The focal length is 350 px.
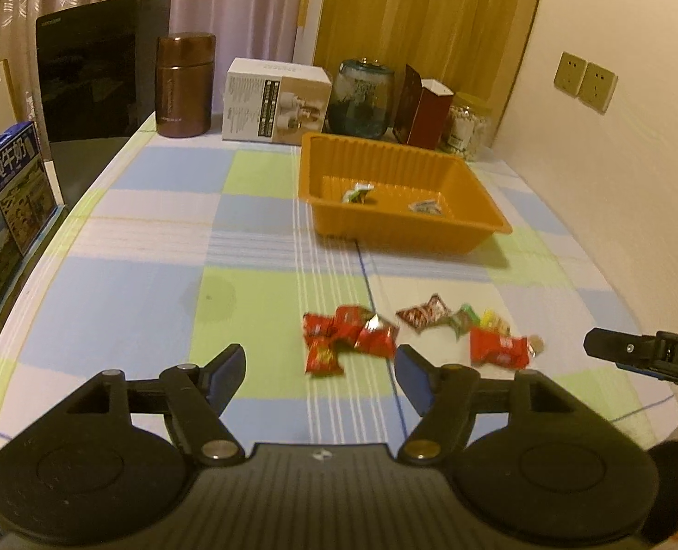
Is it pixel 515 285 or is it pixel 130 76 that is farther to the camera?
pixel 130 76

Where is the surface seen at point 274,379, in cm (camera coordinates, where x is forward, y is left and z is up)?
(27.1, 5.2, -8.6)

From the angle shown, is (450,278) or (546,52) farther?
(546,52)

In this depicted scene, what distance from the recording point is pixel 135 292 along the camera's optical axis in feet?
0.98

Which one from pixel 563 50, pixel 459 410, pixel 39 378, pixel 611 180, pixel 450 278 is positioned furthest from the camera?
pixel 563 50

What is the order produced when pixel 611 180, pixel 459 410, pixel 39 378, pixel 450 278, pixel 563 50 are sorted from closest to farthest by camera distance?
1. pixel 459 410
2. pixel 39 378
3. pixel 450 278
4. pixel 611 180
5. pixel 563 50

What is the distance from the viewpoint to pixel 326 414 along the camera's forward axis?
25.7 centimetres

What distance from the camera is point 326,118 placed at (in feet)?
2.17

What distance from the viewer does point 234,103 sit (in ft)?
1.71

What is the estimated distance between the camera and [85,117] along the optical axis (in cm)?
64.2

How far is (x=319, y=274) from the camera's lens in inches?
14.62

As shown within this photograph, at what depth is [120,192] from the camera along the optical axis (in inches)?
15.92

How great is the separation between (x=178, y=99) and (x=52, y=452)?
60.9cm

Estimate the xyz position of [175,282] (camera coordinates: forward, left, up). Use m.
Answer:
(0.319, 0.163, -0.008)

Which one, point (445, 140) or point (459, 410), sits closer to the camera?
point (459, 410)

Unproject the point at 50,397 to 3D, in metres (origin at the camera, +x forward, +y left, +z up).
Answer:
(0.197, 0.236, -0.104)

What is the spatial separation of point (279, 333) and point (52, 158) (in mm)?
925

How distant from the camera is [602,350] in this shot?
17.0 centimetres

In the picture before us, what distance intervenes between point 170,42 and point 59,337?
48.4cm

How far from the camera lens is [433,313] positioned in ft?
1.10

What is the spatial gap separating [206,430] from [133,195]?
444 millimetres

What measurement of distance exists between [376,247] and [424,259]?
63mm

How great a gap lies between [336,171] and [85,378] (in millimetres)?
445
